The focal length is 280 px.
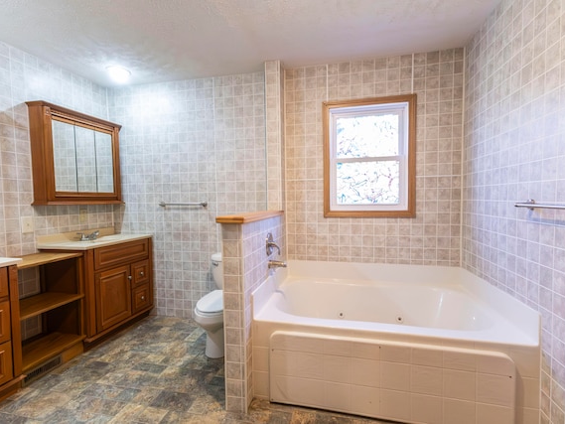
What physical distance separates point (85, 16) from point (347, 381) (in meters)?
2.71

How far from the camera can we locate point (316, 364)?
1.63 m

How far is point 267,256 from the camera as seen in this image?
2.03 meters

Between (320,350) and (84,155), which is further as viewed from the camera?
(84,155)

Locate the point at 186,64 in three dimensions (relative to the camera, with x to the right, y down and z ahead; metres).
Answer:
(-0.83, -1.27, 2.42)

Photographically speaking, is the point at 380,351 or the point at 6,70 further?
the point at 6,70

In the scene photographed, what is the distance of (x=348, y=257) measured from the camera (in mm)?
2503

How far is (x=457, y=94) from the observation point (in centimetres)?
222

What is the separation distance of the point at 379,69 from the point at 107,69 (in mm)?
2357

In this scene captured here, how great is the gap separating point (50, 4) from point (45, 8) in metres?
0.07

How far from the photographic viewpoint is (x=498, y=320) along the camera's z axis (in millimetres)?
1657

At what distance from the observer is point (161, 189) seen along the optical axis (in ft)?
9.45

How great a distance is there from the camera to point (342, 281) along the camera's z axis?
2481mm

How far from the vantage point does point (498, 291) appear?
1738 mm

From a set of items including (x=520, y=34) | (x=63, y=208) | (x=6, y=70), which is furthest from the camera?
(x=63, y=208)

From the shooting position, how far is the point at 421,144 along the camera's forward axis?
231cm

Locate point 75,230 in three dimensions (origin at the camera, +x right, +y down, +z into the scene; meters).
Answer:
(-1.93, 0.18, 2.63)

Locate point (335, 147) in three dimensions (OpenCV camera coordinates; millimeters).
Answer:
(477, -584, 2532)

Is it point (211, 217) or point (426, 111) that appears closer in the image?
point (426, 111)

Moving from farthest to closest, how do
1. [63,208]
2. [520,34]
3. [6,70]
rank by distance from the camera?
[63,208]
[6,70]
[520,34]

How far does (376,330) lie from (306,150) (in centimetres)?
159

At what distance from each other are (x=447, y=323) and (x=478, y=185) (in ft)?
3.44

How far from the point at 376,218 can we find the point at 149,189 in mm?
2263
